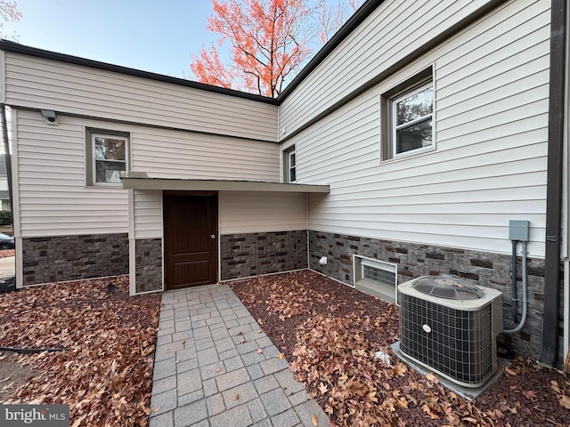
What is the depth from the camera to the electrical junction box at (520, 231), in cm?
231.4
